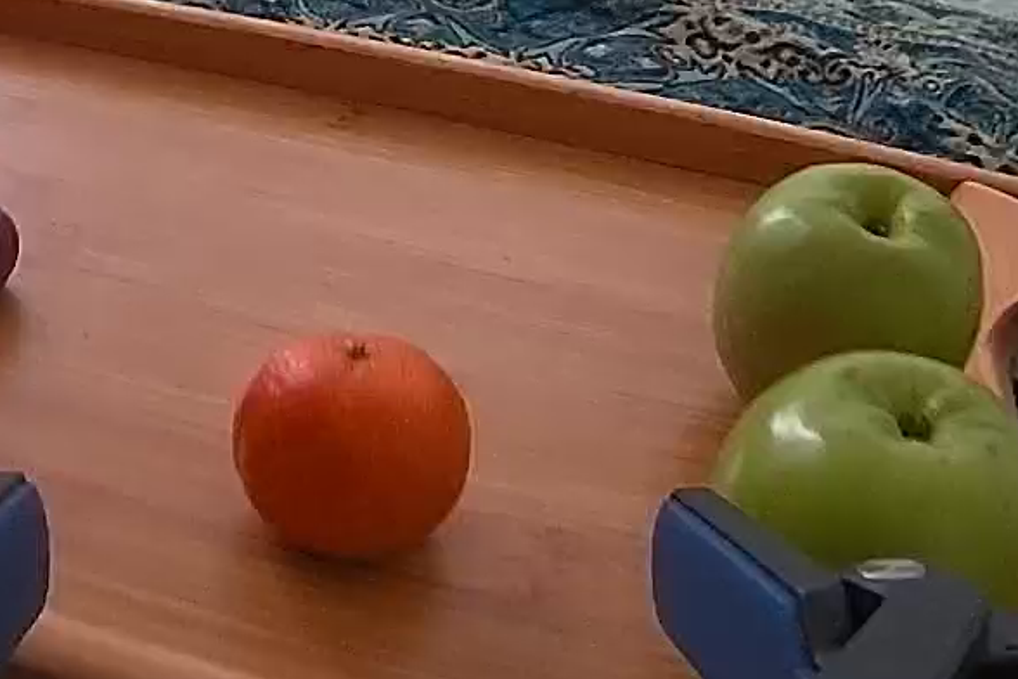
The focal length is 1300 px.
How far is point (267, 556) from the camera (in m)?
0.218
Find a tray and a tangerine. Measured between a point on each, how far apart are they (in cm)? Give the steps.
Tray: at (509, 78), depth ≈ 37.8 cm
Tangerine: at (350, 444), depth ≈ 20.6 cm
Difference in the image plane ≈ 8.6 cm
Depth difference = 37.8 - 20.6 = 17.2 cm
Straight-line distance = sqrt(difference in the image plane^2 + depth difference^2) = sqrt(8.6^2 + 17.2^2) = 19.2 cm
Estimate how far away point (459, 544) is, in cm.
22.4
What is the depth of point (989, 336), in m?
0.282
